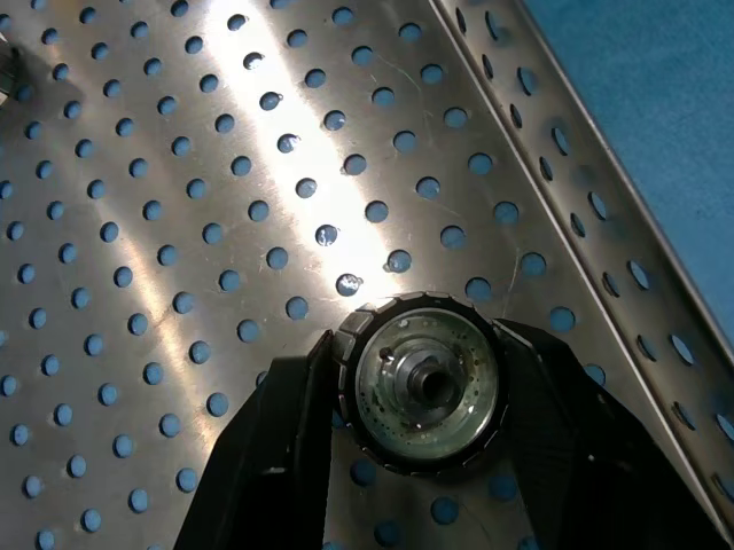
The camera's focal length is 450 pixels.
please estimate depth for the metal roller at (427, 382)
9.7 centimetres
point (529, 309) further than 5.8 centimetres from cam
yep
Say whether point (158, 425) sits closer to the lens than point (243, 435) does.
nope
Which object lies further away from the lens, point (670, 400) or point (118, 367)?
point (118, 367)
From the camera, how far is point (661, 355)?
11.3 centimetres
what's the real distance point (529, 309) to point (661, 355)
3.4 centimetres
